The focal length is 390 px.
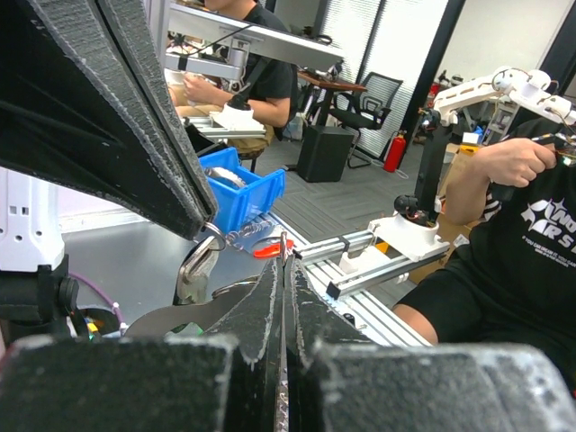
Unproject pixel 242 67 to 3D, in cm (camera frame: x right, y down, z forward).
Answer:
(-10.3, -33.6, 88.3)

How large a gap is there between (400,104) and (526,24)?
1.32m

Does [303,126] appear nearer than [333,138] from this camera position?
No

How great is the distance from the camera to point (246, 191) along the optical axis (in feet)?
2.62

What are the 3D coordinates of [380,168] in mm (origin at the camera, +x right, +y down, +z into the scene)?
(1012, -519, 4270)

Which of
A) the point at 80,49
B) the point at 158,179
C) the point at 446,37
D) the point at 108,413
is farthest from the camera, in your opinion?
the point at 446,37

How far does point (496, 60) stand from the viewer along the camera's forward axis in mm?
3724

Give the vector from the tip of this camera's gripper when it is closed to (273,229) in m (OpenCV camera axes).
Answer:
(-0.033, 0.013, 0.748)

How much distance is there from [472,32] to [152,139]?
14.915 ft

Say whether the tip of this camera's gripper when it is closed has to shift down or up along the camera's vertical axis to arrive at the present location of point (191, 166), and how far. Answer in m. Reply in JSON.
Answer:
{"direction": "up", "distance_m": 0.035}

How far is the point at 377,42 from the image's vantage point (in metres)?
4.44

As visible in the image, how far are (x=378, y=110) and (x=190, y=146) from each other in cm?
435.4

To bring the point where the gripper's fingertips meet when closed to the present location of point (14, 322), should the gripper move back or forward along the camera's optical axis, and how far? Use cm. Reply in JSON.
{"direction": "forward", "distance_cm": 30.0}

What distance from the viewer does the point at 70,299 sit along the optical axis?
0.45 meters

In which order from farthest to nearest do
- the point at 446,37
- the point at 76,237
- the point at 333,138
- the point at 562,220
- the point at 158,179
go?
the point at 446,37
the point at 333,138
the point at 562,220
the point at 76,237
the point at 158,179

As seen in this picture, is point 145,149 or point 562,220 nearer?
point 145,149

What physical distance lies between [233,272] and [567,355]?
2.458 feet

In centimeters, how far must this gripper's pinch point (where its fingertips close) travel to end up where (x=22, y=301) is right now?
39.2

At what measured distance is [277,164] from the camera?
359.8 cm

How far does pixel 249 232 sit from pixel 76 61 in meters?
0.77

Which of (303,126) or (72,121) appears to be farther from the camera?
(303,126)

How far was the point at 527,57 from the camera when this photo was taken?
11.588 ft

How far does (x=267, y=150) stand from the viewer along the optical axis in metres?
3.88

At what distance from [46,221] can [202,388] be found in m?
0.45

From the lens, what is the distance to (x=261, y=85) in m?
1.50

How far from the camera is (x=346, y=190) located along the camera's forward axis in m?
3.48

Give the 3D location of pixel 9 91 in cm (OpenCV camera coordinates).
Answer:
(-7.9, -3.5, 10.9)
